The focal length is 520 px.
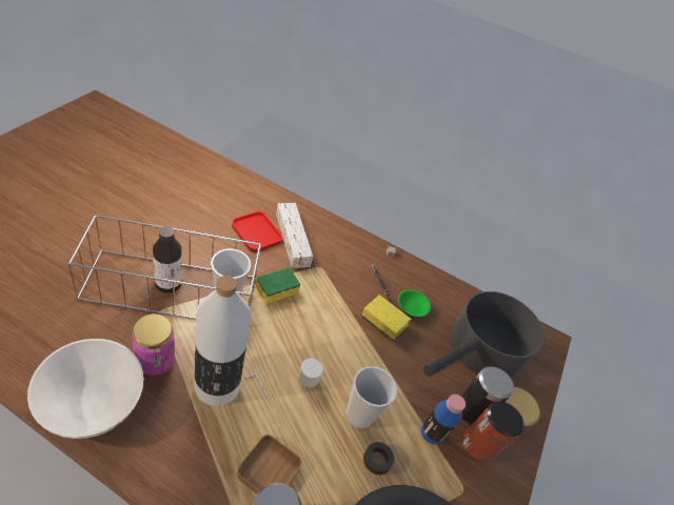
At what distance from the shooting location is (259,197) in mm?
1387

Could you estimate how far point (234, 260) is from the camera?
3.659 ft

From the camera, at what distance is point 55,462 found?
4.932ft

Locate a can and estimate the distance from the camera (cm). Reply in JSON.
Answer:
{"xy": [493, 431], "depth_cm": 93.4}

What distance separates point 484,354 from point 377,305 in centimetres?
24.3

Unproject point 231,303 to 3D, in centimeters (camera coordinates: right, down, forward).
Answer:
(-16.2, 7.8, 78.4)

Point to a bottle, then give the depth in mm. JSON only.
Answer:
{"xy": [442, 420], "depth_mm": 948}

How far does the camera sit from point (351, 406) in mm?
966

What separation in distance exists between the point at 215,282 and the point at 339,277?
313 mm

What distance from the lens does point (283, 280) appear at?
116.2 centimetres

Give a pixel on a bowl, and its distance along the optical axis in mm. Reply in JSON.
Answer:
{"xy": [414, 303], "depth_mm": 1240}

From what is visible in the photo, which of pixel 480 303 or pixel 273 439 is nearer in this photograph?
pixel 273 439

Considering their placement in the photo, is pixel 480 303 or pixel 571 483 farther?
pixel 571 483

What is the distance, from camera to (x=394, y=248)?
4.371ft

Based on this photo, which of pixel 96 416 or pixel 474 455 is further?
pixel 474 455

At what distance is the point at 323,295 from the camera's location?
47.33 inches

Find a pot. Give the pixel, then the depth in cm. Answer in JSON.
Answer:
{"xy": [496, 330], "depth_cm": 123.6}

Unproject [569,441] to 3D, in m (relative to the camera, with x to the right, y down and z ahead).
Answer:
(0.836, 0.685, 1.955)

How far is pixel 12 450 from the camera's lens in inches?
58.90

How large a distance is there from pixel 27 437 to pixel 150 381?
2.901 ft

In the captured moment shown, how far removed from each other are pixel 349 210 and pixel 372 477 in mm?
1747
